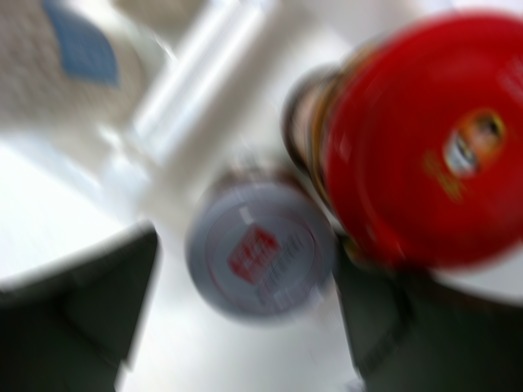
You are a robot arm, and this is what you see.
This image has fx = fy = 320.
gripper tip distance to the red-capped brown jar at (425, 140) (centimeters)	9.1
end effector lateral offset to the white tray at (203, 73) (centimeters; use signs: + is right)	-1.6
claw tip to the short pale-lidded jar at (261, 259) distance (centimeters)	3.3
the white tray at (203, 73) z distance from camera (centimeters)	13.1
